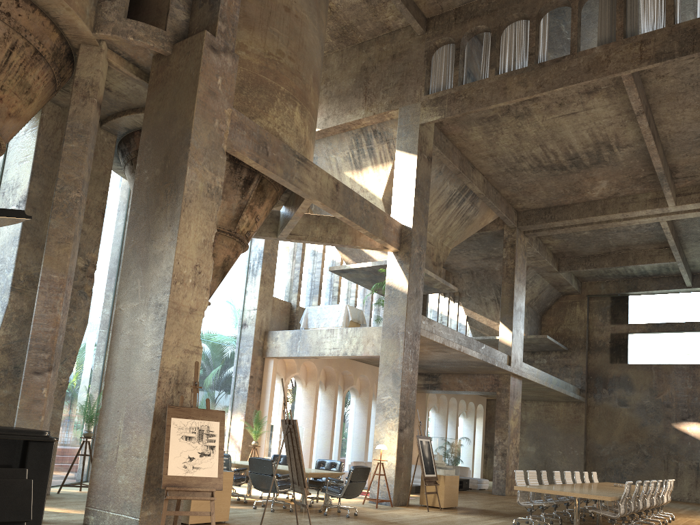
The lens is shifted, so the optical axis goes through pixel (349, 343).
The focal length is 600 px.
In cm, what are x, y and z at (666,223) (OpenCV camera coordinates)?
(993, -376, 1882)

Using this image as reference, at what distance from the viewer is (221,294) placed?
6046 centimetres

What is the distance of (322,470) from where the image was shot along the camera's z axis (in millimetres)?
11431

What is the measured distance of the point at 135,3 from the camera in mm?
10491

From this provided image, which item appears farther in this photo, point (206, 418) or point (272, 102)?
point (272, 102)

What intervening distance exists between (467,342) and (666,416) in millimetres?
13303

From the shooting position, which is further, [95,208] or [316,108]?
[316,108]

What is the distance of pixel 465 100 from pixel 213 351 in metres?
47.3

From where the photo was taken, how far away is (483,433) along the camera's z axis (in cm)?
2801

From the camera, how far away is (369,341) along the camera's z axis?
47.0 feet

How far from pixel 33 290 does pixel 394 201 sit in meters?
8.06

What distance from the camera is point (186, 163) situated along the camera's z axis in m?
7.63

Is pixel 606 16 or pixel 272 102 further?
pixel 606 16

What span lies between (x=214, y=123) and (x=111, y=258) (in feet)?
114

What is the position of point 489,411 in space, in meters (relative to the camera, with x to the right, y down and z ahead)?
(6.74, 3.30, 29.11)

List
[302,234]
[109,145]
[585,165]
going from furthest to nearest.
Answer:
[585,165] → [302,234] → [109,145]

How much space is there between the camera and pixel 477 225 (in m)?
19.9

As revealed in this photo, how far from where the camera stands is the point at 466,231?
778 inches

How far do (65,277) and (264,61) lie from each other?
17.5 ft

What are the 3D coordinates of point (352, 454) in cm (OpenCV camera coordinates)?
(8, 369, 1993)

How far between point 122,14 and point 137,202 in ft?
8.19

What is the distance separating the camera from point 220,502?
847 cm

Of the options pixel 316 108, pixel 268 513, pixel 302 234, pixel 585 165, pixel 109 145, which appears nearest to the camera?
pixel 268 513
